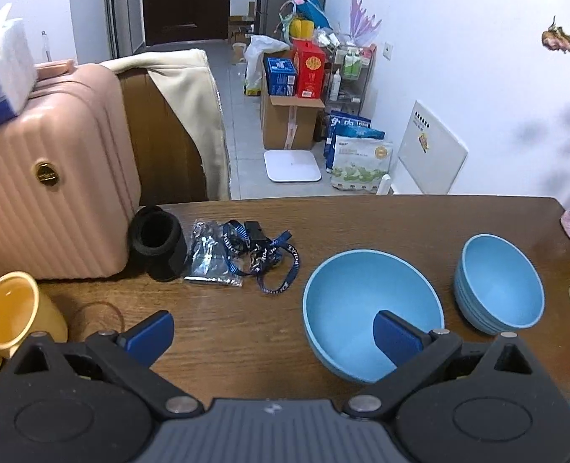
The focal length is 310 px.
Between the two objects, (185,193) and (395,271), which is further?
(185,193)

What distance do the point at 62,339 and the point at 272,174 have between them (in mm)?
1539

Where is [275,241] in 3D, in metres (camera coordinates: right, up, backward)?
(-0.011, -0.013, -0.391)

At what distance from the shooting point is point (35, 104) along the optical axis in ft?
0.63

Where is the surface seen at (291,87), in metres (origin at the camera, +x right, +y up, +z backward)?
(0.041, 0.822, -1.656)

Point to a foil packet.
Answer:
[207,257]

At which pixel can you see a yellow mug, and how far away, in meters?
[13, 312], 0.264 meters

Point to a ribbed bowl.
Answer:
[502,281]

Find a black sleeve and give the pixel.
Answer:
(159, 241)

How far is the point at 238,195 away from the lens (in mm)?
1627

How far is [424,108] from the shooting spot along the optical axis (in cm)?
127.2

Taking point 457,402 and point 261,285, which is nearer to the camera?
point 457,402

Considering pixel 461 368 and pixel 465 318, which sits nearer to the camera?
pixel 461 368

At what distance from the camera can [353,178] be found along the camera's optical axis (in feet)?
5.44

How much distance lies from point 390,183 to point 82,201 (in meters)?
1.51

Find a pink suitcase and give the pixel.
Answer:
(36, 174)

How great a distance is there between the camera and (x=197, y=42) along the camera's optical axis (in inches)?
150.16

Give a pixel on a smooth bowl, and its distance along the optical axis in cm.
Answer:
(364, 305), 35.7 cm

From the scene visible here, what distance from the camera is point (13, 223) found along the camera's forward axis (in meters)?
0.24

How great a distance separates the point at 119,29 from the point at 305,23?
2.52 meters

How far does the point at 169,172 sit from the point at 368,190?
1.32 m

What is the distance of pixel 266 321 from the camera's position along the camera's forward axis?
35.2cm

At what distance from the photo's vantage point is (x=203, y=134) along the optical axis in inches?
20.46
